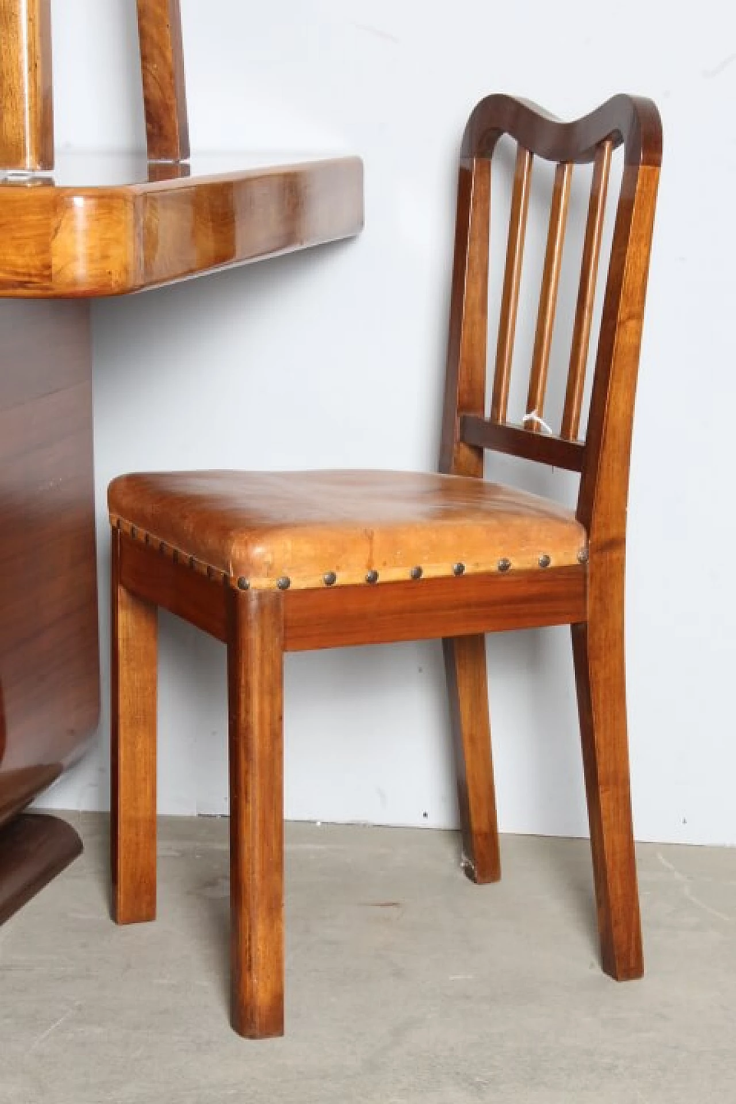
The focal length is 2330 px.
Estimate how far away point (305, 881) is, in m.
2.611
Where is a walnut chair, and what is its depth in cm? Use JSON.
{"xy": [413, 559], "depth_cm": 218.9}
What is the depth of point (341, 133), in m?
2.659
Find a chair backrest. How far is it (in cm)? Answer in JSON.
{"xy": [616, 297], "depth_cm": 225.4}
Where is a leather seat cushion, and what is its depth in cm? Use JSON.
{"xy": [343, 524], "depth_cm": 217.5}
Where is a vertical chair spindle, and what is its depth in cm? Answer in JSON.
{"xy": [586, 292], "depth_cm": 235.9}
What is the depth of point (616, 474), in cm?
228.7
